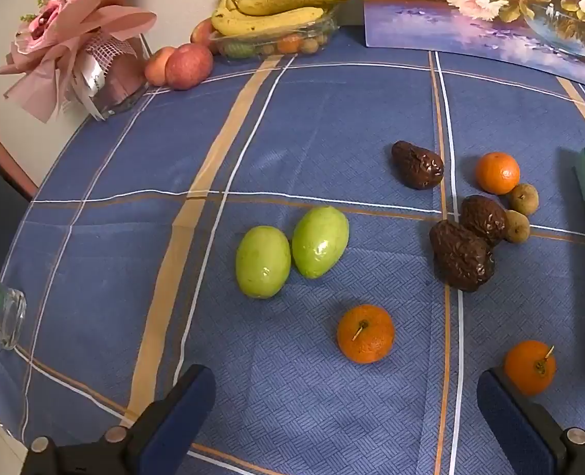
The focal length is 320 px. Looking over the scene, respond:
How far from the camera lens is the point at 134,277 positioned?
27.0 centimetres

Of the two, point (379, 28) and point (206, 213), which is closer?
point (206, 213)

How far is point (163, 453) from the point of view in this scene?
65 mm

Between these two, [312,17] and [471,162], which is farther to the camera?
[312,17]

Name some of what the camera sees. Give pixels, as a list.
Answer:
- clear fruit box (266,46)
- pink bouquet (76,36)

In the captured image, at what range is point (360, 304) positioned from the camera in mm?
209

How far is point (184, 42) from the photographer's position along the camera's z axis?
50.8 centimetres

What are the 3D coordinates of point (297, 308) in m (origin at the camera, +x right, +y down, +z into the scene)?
(0.003, 0.050, 0.218)

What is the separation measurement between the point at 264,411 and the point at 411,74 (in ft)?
1.272

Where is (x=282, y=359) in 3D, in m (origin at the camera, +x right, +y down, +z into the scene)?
(-0.008, 0.082, 0.202)

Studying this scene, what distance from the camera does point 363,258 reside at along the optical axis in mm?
226

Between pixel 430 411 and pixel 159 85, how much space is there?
0.580 m

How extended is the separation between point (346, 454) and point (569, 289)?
8.16 inches

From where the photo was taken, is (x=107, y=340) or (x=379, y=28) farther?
(x=379, y=28)

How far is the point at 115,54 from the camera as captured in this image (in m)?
0.355

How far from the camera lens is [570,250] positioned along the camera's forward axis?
18.5cm

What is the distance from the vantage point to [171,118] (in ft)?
1.304

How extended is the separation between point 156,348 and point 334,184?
0.667ft
